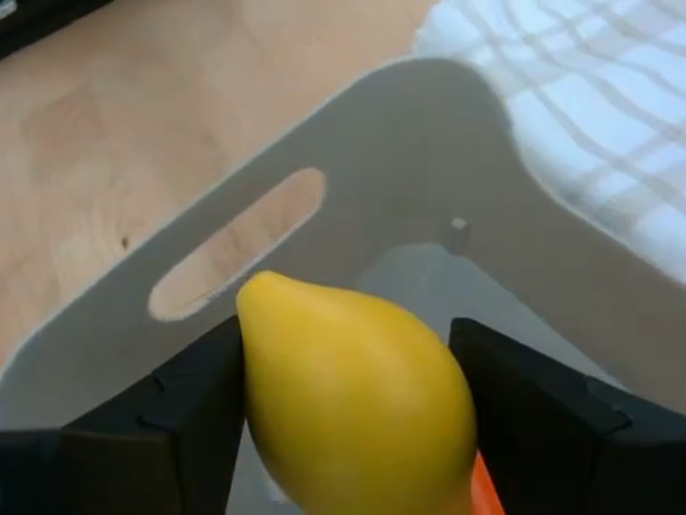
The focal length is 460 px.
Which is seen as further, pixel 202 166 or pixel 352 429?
pixel 202 166

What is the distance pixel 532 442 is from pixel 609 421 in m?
0.02

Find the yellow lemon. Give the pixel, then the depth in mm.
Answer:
(348, 386), 76 mm

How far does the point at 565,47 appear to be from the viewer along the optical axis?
7.09 inches

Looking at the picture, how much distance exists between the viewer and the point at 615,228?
13.8 centimetres

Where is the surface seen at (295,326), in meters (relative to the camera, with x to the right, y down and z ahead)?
(-0.009, 0.013, 0.085)

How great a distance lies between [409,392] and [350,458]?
1.4cm

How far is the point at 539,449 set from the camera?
0.246 feet

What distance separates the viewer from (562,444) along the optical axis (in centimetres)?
6.9

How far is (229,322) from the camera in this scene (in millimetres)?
100

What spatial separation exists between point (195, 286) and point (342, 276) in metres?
0.06

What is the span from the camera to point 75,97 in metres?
0.24

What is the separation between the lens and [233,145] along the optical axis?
206 mm

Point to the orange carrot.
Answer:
[482, 485]

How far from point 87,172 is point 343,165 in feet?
0.49

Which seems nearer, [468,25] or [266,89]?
[468,25]

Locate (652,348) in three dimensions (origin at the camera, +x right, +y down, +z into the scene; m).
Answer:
(0.087, 0.026, 0.134)

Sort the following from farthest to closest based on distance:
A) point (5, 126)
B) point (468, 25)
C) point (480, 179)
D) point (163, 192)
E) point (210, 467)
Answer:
point (5, 126), point (163, 192), point (468, 25), point (480, 179), point (210, 467)

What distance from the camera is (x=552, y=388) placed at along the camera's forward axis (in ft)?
0.24

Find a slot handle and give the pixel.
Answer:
(236,265)
